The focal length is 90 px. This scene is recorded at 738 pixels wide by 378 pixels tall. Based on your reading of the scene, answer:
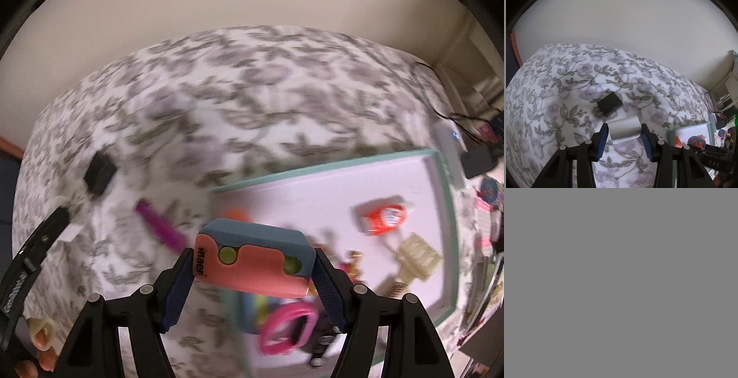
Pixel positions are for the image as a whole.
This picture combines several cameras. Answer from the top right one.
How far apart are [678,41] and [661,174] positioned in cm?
48.2

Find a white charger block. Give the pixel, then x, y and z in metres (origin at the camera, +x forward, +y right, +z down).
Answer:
[624, 130], at (0.103, 0.002, 0.035)

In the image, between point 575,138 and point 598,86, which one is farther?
point 598,86

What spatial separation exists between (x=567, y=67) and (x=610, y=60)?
0.173m

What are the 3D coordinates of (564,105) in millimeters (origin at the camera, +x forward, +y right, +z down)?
(206, -162, 8)

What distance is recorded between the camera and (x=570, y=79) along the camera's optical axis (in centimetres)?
24.9

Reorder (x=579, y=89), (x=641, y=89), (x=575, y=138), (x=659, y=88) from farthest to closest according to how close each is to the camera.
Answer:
1. (x=659, y=88)
2. (x=641, y=89)
3. (x=579, y=89)
4. (x=575, y=138)

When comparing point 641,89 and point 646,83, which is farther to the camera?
point 646,83

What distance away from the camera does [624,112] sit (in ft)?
0.771

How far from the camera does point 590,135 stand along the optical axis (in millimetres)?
189

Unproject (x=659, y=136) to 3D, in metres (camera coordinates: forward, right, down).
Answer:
(0.220, 0.098, 0.096)

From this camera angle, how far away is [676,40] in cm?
28.9

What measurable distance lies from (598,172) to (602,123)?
0.124m

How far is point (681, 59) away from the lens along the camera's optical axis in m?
0.359

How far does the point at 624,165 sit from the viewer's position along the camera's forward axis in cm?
16.9

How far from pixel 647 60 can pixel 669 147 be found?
0.402 meters

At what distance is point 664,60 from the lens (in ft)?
1.256

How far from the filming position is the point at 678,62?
379 mm
